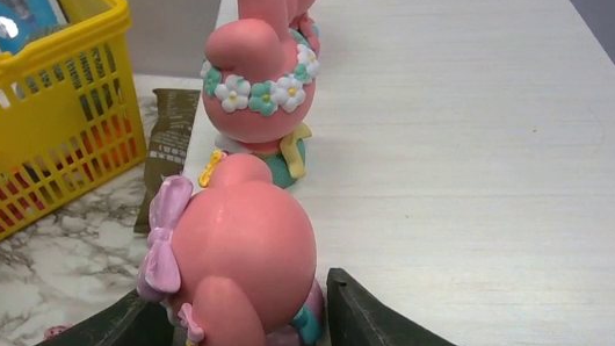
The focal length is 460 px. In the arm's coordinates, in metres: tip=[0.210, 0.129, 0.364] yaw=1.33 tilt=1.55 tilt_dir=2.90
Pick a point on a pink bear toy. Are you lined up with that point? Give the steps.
Pink bear toy: at (231, 261)
Where the gripper would land if lowered vertically: (250, 281)
Offset right in the image ≈ 0.002 m
Offset up in the image ≈ -0.023 m, after correcting for the viewing angle (in raw pixels, the point is above the landing spot)
Image right, in the arm's axes = (cos(yaw), sin(yaw)) = (cos(1.33), sin(1.33)) = (0.238, 0.971)
Image up, in the arm's axes = (-sin(yaw), cos(yaw)) = (-0.971, 0.238)
Move = offset right × image right + offset up × image up = 0.002 × (0.238, 0.971) + (-0.023) × (-0.971, 0.238) = (0.023, -0.004) m
Target = tip + move = (0.210, 0.129) + (0.023, -0.004) = (0.233, 0.125) m
Distance to move = √(0.023² + (-0.004)²) = 0.023 m
Lined up (within 0.02 m)? 0.023 ≥ 0.02, so no
